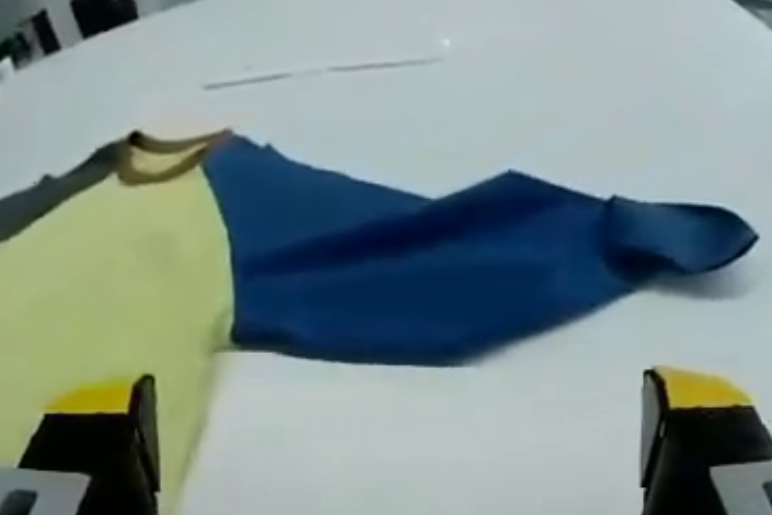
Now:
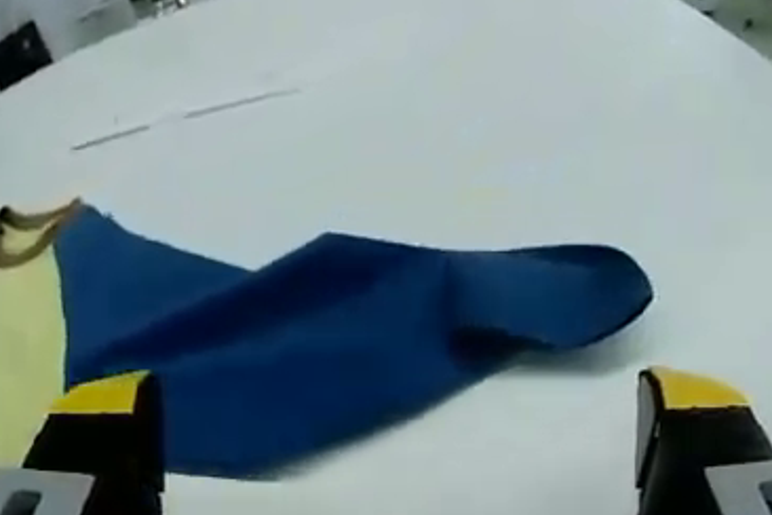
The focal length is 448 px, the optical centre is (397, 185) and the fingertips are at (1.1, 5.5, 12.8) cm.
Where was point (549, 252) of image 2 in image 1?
[676, 206]
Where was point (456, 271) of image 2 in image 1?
[614, 209]
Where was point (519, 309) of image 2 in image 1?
[664, 239]
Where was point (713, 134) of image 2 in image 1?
out of view
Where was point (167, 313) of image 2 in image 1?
[341, 228]
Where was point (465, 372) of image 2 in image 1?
[618, 286]
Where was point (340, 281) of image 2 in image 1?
[510, 212]
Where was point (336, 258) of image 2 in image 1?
[507, 193]
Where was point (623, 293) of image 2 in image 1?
[735, 234]
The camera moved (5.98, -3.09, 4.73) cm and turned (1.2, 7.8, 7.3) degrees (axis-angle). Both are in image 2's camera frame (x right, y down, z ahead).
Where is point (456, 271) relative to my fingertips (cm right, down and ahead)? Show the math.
Match in image 1: (614, 209)
Lens distortion: too large to triangulate
Depth ≈ 18.3 cm
Right of the camera = (x - centre x) × depth / focal length = (456 - 397) × 18.3 / 448 = 2.4 cm
Down from the camera = (y - centre y) × depth / focal length = (271 - 185) × 18.3 / 448 = 3.5 cm
From the fingertips = (right, down, depth) - fingertips = (2.4, 3.5, 18.3) - (1.1, 5.5, 12.8) = (1.3, -2.0, 5.5) cm
Between the fingers? no
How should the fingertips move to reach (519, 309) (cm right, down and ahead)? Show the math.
Match in image 1: (664, 239)
Lens distortion: large, but it has little effect on this depth
With the camera's turn undone = (664, 239) rotated by (-1.2, -7.8, -7.3) degrees = (592, 216)
Disparity in y = 216 - 309 = -93 px
Pixels from centre = 216 - 185 = 31 px
Depth = (focal length × move down - pixels from centre × move ahead) / disparity = (448 × (-3.09) - 31 × 4.73) / (-93) = (-1384.32 - 146.63) / (-93) = -1530.95 / (-93) = 16.5 cm
Right of the camera ≈ 4.7 cm
Down from the camera ≈ 4.8 cm
From the fingertips = (right, down, depth) - fingertips = (4.7, 4.8, 16.5) - (1.1, 5.5, 12.8) = (3.6, -0.7, 3.7) cm
Between the fingers? no
